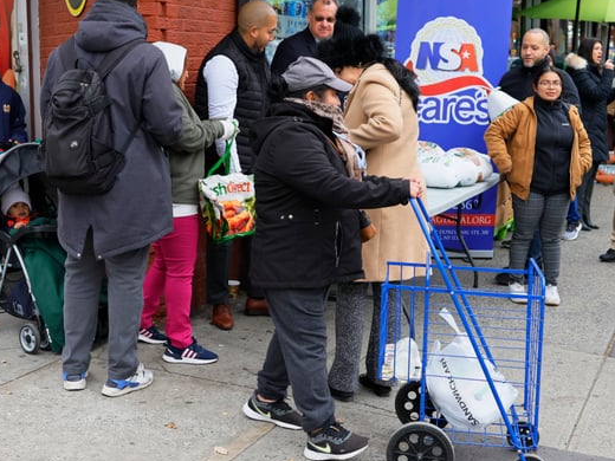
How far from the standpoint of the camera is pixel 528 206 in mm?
6412

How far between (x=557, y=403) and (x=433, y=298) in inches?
78.2

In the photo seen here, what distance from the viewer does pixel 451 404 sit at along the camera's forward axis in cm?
369

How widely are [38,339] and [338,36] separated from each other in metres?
2.46

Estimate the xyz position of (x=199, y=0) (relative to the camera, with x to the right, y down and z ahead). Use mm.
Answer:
(-719, -1528, 5809)

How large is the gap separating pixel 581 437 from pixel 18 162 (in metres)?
3.39

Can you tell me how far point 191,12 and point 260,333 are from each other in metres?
2.14

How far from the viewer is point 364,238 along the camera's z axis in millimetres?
4259

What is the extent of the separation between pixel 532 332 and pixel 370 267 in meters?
1.10

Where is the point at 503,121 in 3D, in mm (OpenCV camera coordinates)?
(1428, -799, 6472)

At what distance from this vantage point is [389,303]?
4.66 metres

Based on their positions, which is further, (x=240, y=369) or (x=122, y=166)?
(x=240, y=369)

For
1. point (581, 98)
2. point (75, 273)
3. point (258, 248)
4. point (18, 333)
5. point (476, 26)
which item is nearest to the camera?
point (258, 248)

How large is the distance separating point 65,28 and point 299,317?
3.46 meters

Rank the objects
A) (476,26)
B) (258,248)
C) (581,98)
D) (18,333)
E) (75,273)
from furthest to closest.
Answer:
(581,98) > (476,26) > (18,333) > (75,273) > (258,248)

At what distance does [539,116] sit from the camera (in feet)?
20.9

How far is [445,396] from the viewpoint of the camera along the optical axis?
3.70 m

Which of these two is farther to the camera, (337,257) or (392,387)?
(392,387)

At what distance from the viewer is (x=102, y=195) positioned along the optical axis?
4258 millimetres

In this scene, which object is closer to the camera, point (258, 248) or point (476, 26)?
point (258, 248)

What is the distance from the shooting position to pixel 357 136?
429 cm

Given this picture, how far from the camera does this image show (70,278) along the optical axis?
14.8 feet

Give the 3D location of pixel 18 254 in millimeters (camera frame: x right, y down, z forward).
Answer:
(-1639, 138, 4985)
